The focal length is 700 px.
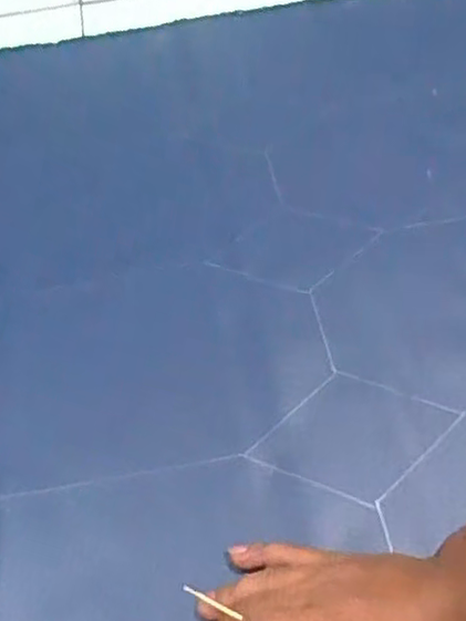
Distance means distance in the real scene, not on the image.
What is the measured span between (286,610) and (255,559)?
60 mm

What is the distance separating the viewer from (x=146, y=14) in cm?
94.7

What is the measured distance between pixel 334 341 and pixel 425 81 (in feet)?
1.127

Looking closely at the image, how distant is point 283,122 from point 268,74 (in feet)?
0.259

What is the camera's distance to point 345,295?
58.4 cm

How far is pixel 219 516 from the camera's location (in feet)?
1.612

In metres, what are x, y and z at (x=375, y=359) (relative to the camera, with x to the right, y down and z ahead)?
(0.111, 0.037, 0.552)

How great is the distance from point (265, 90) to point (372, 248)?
0.264 m

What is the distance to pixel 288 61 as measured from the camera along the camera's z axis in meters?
0.777

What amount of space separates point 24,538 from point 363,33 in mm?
613

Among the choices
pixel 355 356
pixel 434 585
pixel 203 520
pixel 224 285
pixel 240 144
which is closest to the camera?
pixel 434 585

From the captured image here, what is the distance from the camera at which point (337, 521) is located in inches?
19.43

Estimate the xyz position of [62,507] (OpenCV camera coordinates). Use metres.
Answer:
(-0.120, 0.138, 0.497)

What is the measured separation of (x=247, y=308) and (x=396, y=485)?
195 mm

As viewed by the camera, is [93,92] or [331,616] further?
[93,92]

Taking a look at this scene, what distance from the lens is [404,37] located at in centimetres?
75.0

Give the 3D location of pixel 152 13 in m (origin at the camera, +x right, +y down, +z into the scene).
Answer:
(-0.113, -0.417, 0.947)

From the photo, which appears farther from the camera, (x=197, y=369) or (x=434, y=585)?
(x=197, y=369)

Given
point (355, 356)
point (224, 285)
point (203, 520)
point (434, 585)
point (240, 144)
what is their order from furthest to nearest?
point (240, 144), point (224, 285), point (355, 356), point (203, 520), point (434, 585)

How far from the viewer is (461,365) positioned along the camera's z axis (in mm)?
546

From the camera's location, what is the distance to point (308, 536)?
492 mm

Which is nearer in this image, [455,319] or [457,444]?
[457,444]

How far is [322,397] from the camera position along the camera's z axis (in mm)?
538
